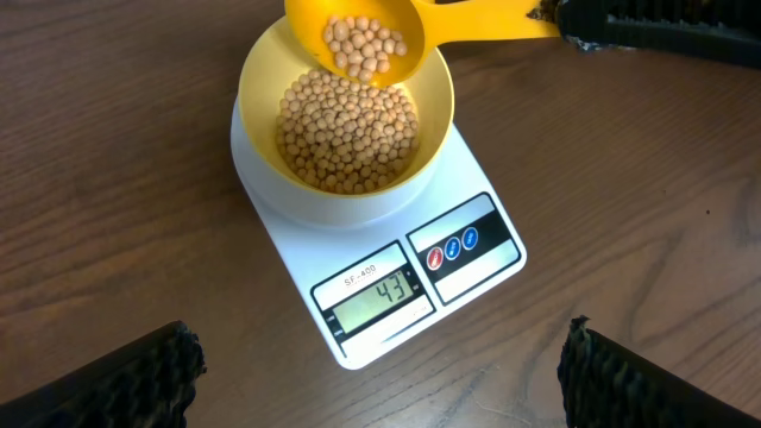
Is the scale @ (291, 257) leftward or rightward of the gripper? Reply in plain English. In the photo, the scale @ (291, 257) is found to the left of the gripper.
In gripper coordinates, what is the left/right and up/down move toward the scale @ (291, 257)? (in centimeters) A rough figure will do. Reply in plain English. Aligning the claw with the scale @ (291, 257) in the gripper frame takes 6 cm left and 6 cm down.
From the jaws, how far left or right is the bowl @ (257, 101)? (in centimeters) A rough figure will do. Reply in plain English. The lateral move that lines the hand up with the bowl @ (257, 101) is 7 cm left.
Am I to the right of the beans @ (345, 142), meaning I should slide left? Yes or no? yes
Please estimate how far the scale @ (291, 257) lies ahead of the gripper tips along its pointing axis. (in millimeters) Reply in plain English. Projected onto the approach axis, the distance from the fingertips to the scale @ (291, 257) comes to 142 mm.
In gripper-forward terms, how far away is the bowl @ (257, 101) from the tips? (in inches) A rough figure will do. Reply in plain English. Only counting the approach direction, the bowl @ (257, 101) is forward of the fingertip plane by 6 in.
